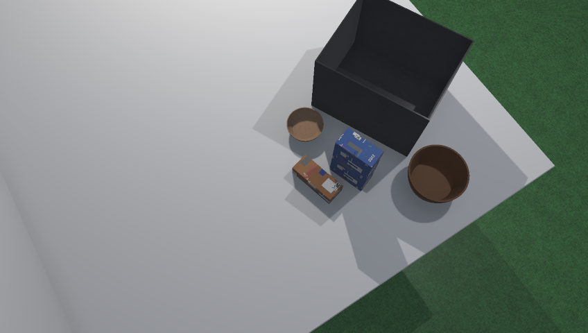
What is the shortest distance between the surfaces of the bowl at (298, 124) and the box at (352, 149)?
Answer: ~6.3 cm
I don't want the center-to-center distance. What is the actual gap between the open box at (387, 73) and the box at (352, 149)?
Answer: ~7.8 cm
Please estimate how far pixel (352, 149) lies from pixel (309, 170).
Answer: ~15.0 cm
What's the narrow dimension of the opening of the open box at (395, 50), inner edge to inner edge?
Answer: ~21.1 cm
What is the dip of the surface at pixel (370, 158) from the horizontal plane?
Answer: ~0 deg
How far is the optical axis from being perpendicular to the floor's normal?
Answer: ~70 deg
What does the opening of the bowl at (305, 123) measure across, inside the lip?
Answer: ~8.4 cm
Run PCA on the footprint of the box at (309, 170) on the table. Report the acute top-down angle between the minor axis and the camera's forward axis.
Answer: ~42 deg
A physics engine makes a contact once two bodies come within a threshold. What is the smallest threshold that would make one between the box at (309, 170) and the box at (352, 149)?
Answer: ~1.9 cm
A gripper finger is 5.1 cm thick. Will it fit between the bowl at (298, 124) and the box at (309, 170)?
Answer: no
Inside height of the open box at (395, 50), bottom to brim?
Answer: ~19.3 cm
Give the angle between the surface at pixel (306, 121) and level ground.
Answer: ~1 deg
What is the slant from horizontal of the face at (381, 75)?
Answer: ~0 deg
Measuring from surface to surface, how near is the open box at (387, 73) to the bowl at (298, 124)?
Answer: ~2.0 cm
